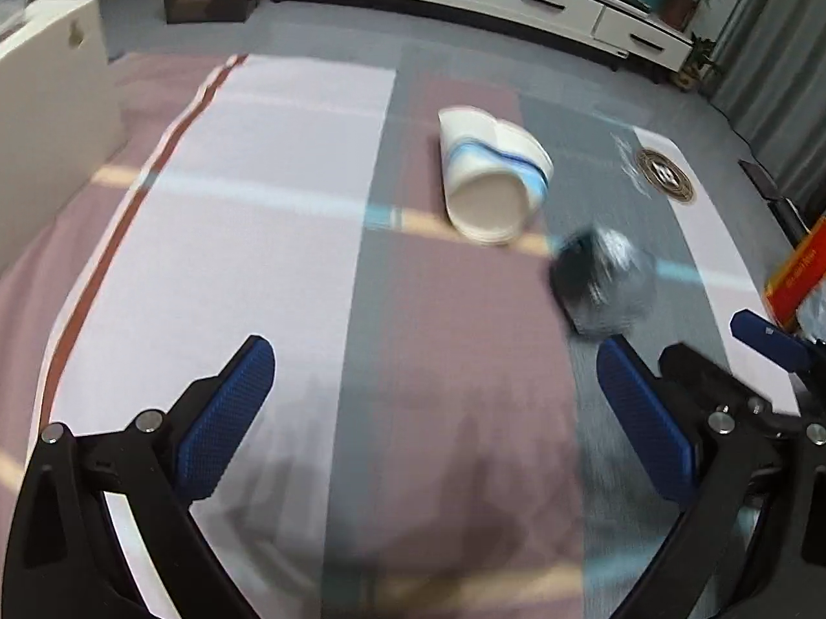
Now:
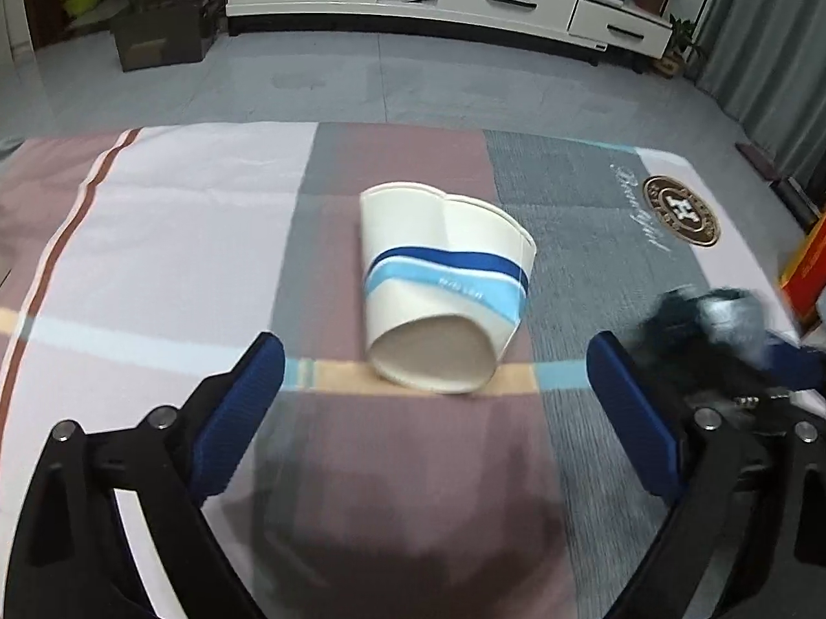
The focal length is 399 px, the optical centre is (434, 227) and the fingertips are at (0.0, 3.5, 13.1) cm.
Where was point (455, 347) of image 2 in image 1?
[505, 197]
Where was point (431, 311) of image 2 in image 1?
[492, 170]
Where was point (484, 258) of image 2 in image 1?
[522, 159]
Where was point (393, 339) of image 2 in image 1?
[464, 193]
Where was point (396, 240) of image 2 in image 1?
[467, 137]
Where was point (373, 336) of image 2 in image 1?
[451, 189]
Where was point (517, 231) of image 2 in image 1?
[542, 153]
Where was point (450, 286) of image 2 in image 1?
[503, 163]
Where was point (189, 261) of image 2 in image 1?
[303, 143]
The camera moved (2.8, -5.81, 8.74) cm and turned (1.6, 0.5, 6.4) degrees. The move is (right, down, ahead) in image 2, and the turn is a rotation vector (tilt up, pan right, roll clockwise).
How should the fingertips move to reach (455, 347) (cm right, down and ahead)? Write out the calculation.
In image 1: (505, 197)
Lens distortion: small
Corrected for the turn = (505, 197) rotated by (-1.6, -0.5, -6.4) degrees = (498, 201)
Disparity in y = 201 - 347 = -146 px
Pixels from centre = 201 - 227 = -26 px
Depth = (focal length * move down - pixels from centre * move ahead) / disparity = (399 * (-5.81) - (-26) * 8.74) / (-146) = (-2318.19 - (-227.24)) / (-146) = -2090.95 / (-146) = 14.3 cm
Right of the camera ≈ 0.8 cm
Down from the camera ≈ 4.5 cm
Offset = (right, down, depth) - fingertips = (0.8, 4.5, 14.3) - (0.0, 3.5, 13.1) = (0.8, 1.0, 1.2) cm
If I closed now, would that point be between the fingertips? maybe
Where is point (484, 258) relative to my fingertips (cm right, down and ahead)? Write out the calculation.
In image 1: (522, 159)
Lens distortion: small
Corrected for the turn = (522, 159) rotated by (-1.6, -0.5, -6.4) degrees = (511, 161)
Disparity in y = 161 - 258 = -97 px
Pixels from centre = 161 - 227 = -66 px
Depth = (focal length * move down - pixels from centre * move ahead) / disparity = (399 * (-5.81) - (-66) * 8.74) / (-97) = (-2318.19 - (-576.84)) / (-97) = -1741.35 / (-97) = 18.0 cm
Right of the camera = (x - centre x) * depth / focal length = (484 - 434) * 18.0 / 399 = 2.3 cm
Down from the camera = (y - centre y) * depth / focal length = (258 - 227) * 18.0 / 399 = 1.4 cm
Offset = (right, down, depth) - fingertips = (2.3, 1.4, 18.0) - (0.0, 3.5, 13.1) = (2.3, -2.1, 4.9) cm
If I closed now, would that point be between the fingertips? no
